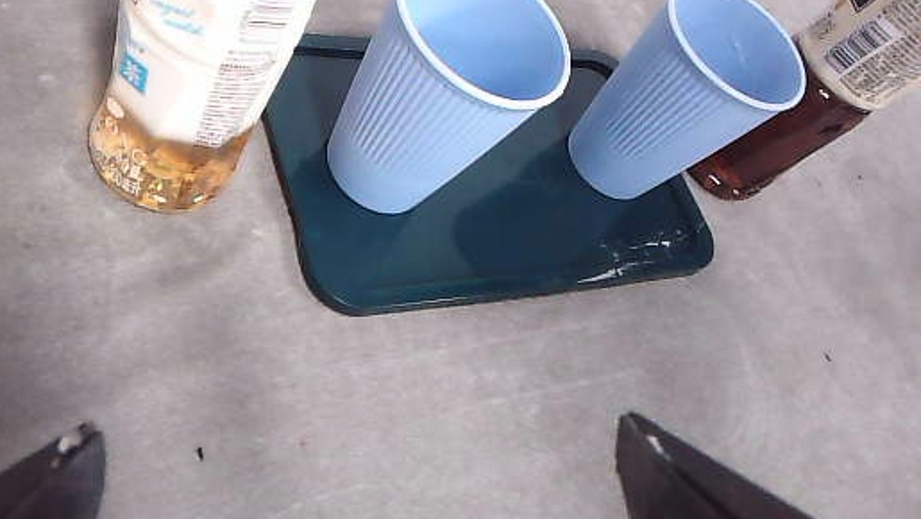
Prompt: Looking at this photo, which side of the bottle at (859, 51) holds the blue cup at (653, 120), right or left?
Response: Left.

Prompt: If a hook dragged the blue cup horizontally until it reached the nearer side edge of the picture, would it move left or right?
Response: Right.

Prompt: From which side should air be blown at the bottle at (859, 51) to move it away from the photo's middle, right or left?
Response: Left.

